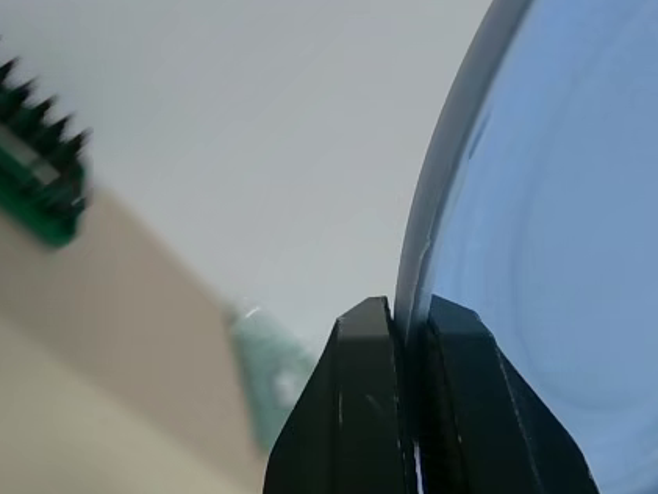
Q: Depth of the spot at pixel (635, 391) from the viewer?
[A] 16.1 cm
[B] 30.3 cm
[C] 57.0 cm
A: A
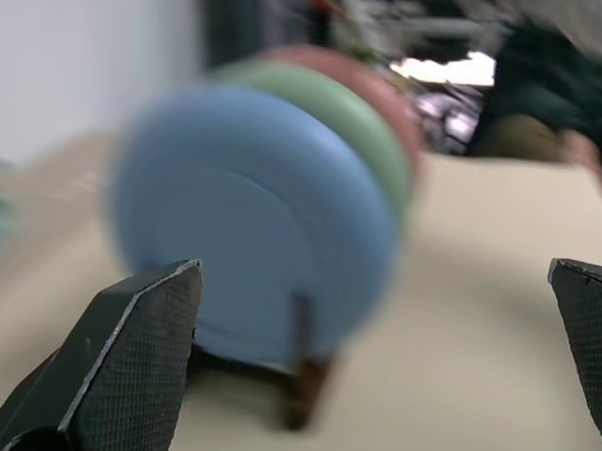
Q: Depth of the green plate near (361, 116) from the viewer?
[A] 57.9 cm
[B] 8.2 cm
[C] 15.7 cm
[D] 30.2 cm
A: D
